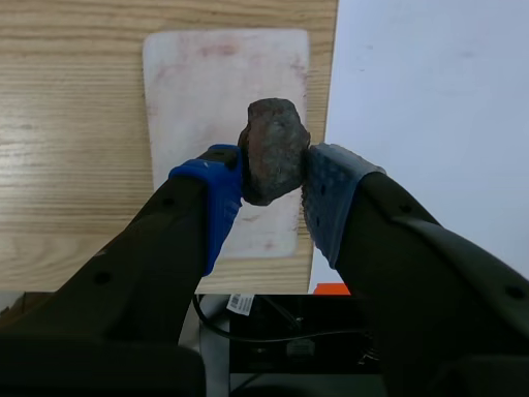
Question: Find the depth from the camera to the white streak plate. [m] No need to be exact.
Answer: About 0.15 meters

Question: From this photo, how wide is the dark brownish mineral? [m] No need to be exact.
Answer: About 0.02 meters

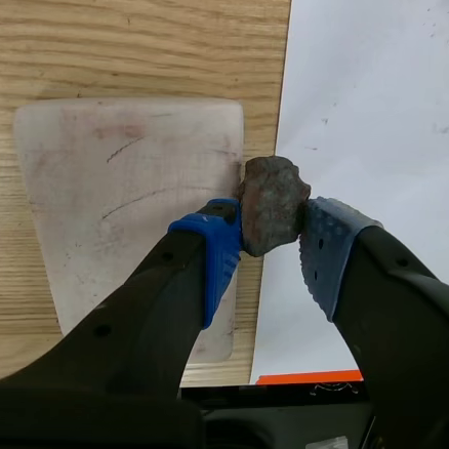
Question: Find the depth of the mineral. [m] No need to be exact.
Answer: About 0.13 meters

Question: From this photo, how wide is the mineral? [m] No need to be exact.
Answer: About 0.02 meters

